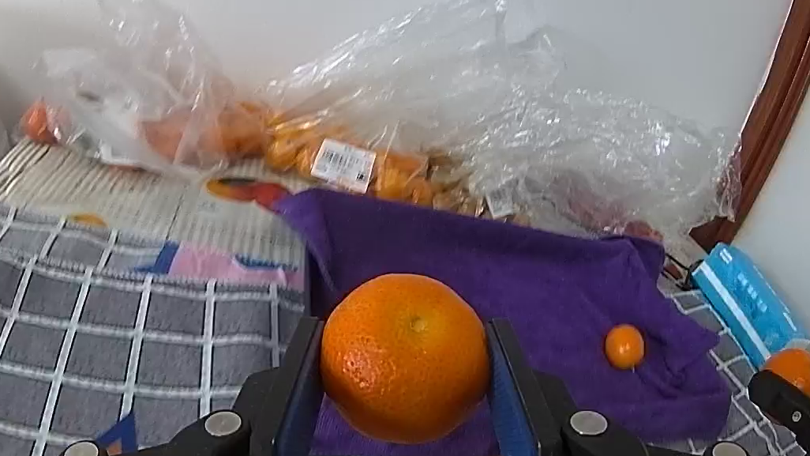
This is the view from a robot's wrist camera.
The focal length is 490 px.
> What's the minimum gripper opening that fits around the round orange seen at x=405, y=367?
a. 57 millimetres
b. 24 millimetres
c. 37 millimetres
d. 16 millimetres
c
> What's the z-distance of the round orange seen at x=405, y=367 from the camera?
a. 883 millimetres
b. 96 millimetres
c. 421 millimetres
d. 201 millimetres
b
> Ranking the grey checked cloth seen at x=15, y=334 and the purple towel by distance from the camera, which comes out farther?
a. the purple towel
b. the grey checked cloth
a
